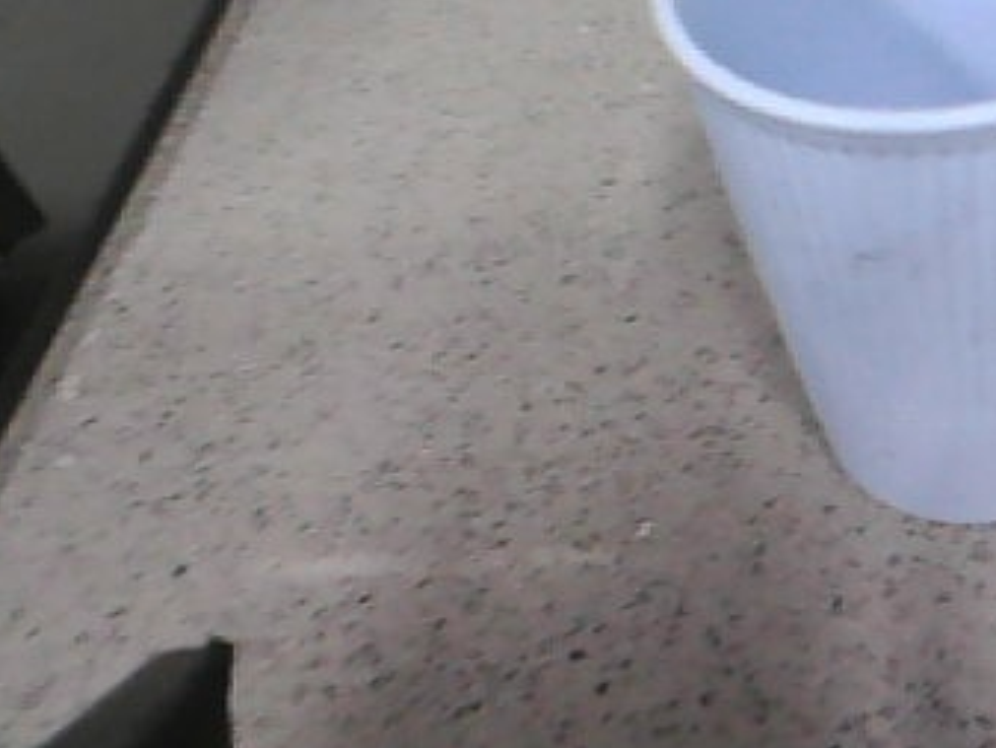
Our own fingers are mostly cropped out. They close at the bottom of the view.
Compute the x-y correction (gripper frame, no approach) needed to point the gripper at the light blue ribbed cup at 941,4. Right 44 millimeters, up 39 millimeters.
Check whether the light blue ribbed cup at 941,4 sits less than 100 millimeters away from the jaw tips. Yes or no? No.
